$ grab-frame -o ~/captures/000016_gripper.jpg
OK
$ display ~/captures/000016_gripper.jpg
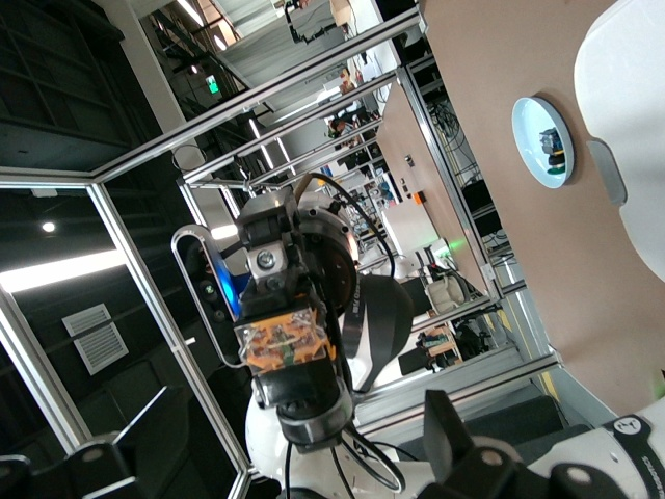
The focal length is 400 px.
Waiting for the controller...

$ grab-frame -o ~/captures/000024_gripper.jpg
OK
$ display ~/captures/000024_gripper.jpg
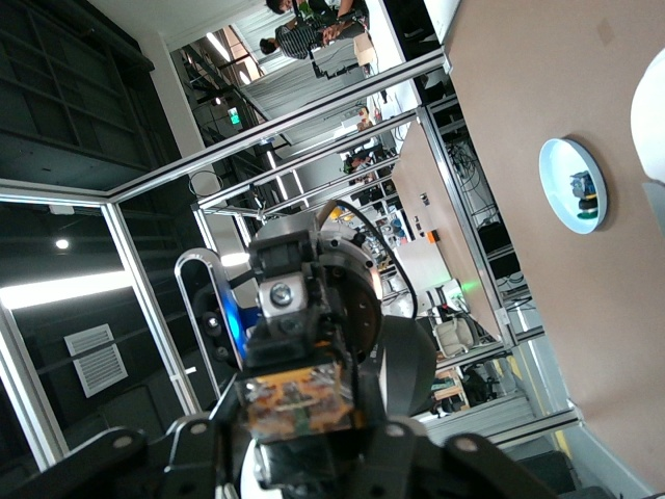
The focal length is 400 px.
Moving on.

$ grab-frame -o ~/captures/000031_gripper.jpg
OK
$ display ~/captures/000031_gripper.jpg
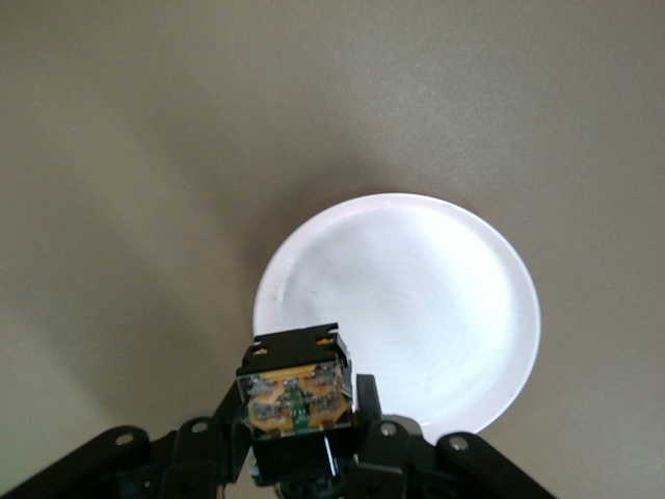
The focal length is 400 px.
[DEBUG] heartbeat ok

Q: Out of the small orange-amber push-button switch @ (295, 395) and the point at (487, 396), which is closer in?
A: the small orange-amber push-button switch @ (295, 395)
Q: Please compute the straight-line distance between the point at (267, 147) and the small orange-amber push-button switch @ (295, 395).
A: 174 millimetres
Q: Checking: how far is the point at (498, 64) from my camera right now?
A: 236 millimetres
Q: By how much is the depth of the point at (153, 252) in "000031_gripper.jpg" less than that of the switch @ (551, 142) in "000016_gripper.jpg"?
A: 434 millimetres
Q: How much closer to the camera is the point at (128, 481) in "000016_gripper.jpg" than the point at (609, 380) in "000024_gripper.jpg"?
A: 824 millimetres
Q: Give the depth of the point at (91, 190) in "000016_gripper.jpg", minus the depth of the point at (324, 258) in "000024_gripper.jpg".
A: 1045 millimetres
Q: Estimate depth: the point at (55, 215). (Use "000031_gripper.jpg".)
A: 283 millimetres
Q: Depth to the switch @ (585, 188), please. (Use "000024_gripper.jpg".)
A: 672 millimetres
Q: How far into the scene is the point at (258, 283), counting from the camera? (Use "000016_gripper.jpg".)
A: 189 millimetres
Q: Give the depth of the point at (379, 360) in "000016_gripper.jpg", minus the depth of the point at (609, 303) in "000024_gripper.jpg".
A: -335 millimetres
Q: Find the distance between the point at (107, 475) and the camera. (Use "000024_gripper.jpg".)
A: 98 millimetres
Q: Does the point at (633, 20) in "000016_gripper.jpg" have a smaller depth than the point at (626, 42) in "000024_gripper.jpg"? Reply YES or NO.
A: YES
